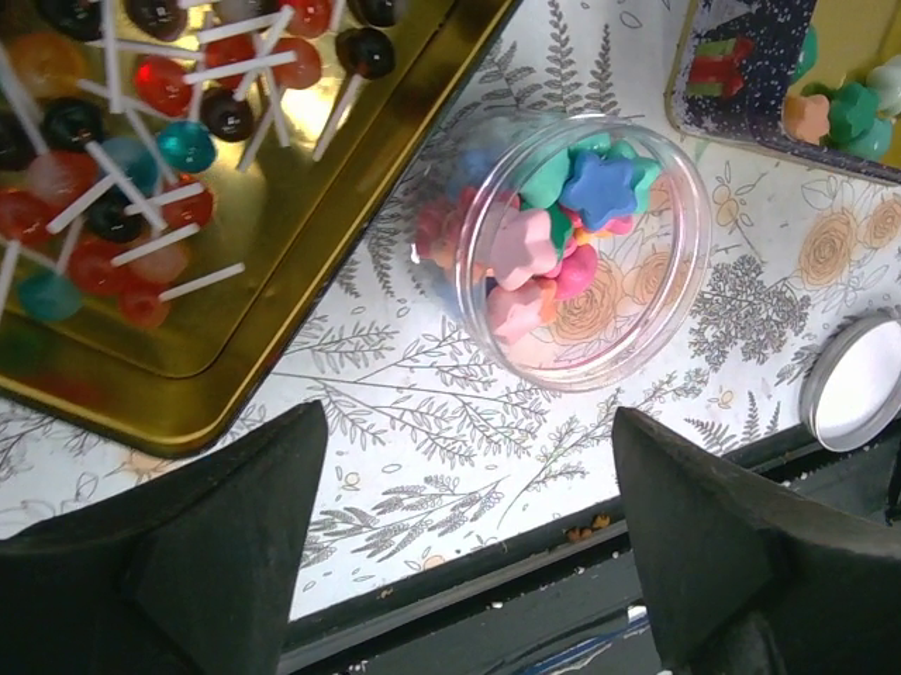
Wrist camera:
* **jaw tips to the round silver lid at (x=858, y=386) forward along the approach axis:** 13.1 centimeters
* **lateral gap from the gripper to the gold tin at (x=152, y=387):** left 9.6 centimeters
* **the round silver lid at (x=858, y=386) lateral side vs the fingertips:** right
